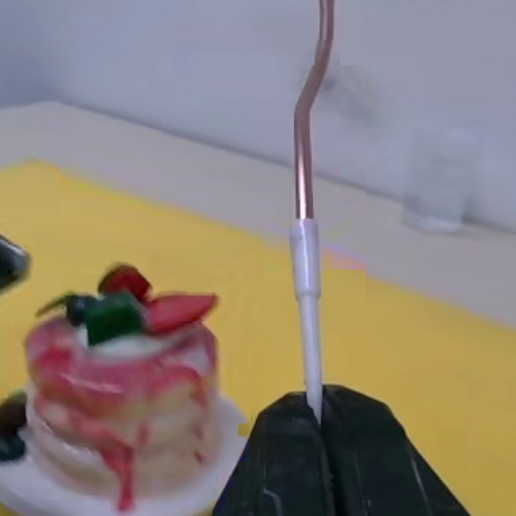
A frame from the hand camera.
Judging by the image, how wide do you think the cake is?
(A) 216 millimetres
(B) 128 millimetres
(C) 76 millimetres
C
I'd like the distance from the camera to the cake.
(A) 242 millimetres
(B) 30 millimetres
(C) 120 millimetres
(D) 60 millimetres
A
